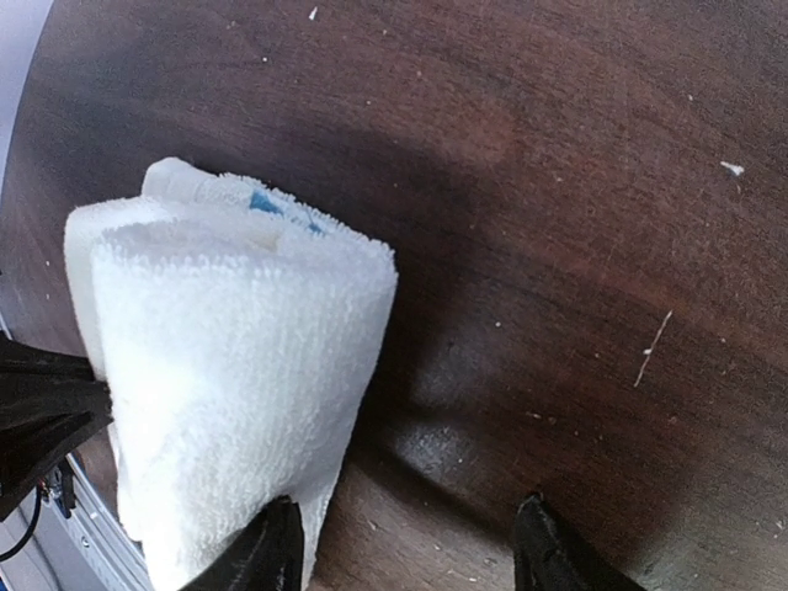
Please tell me if, in the camera image, the end effector must shift up or down to be aimed at the roll @ <235, 371>.
Should be up.
Checking alignment with the roll @ <235, 371>: does the arm go left or right?
Left!
